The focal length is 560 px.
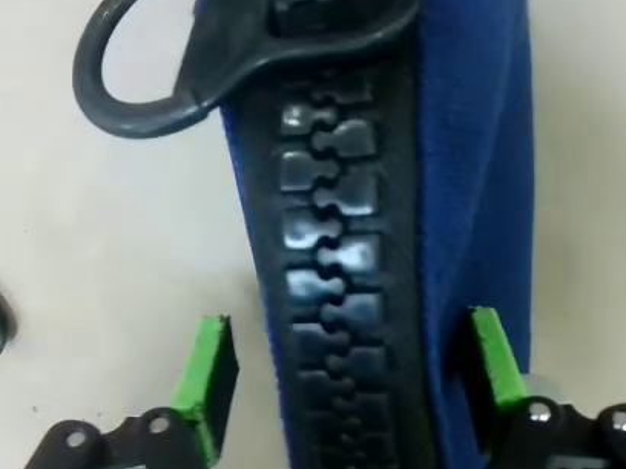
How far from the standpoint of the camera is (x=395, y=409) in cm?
9.2

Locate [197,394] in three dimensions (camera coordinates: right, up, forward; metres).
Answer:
(-0.024, -0.034, 0.110)

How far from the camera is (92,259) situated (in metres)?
0.184

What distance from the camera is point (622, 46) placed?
0.142 metres

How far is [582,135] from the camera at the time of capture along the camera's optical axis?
15.3cm

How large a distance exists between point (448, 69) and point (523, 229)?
2.19 inches

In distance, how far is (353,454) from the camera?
3.73 inches

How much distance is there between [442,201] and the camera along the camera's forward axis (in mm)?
95

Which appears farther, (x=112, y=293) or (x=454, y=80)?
(x=112, y=293)

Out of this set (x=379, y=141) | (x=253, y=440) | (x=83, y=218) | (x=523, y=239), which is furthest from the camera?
(x=253, y=440)

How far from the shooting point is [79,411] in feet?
0.683

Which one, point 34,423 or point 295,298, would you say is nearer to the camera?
point 295,298

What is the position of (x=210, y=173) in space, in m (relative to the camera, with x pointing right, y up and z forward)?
(-0.032, 0.019, 0.169)

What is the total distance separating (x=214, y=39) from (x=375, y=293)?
46 millimetres

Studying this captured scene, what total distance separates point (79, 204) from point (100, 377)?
7.0cm

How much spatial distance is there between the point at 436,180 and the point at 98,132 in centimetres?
12.1

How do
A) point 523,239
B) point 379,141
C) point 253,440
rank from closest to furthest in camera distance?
1. point 379,141
2. point 523,239
3. point 253,440

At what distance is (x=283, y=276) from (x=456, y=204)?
0.111 ft

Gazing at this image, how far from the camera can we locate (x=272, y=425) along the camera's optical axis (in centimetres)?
19.9

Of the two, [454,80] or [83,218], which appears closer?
[454,80]

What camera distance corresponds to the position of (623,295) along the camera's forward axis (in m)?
0.168

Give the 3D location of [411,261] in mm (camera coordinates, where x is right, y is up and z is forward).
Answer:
(15, -4, 85)

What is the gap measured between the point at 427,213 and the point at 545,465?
0.048 metres
